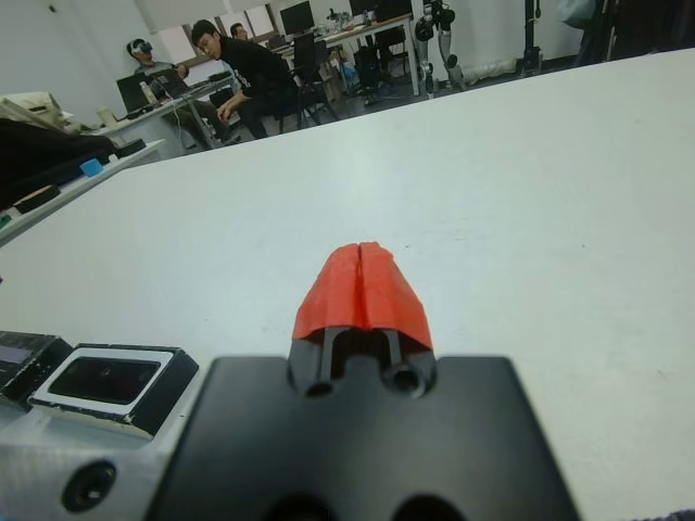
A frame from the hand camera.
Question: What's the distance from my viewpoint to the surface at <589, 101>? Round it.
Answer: 0.38 m

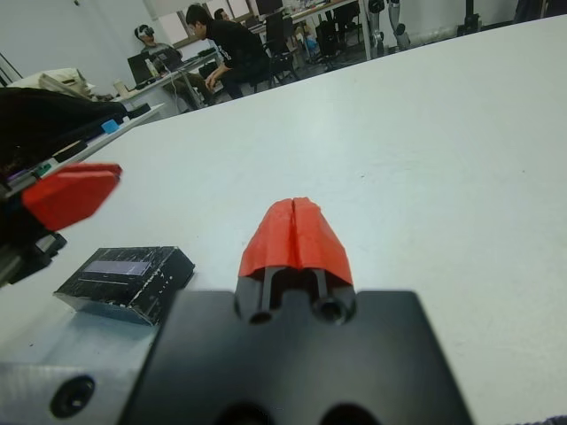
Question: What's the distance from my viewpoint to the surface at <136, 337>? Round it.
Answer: 0.19 m

